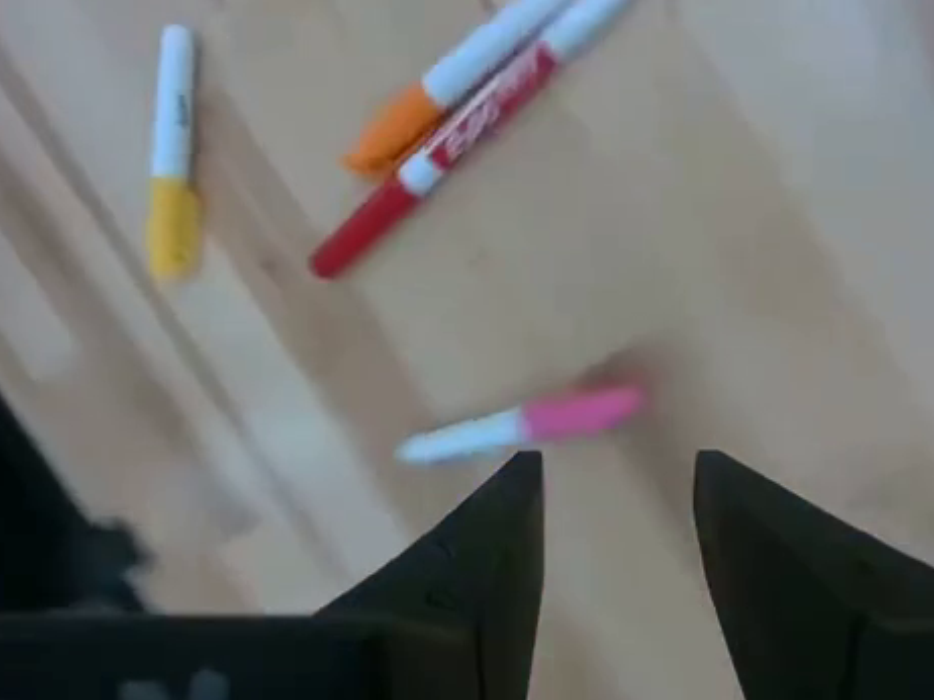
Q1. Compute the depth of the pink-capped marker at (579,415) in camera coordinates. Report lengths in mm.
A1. I'd estimate 206 mm.

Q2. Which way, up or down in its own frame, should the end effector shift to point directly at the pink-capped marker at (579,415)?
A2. The gripper should go down.

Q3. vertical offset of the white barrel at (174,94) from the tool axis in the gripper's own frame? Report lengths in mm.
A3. Move the gripper 62 mm up.

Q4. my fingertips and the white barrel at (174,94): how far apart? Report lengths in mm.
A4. About 211 mm.

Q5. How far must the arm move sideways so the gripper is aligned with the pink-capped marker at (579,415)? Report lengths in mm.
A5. Roughly 4 mm left.

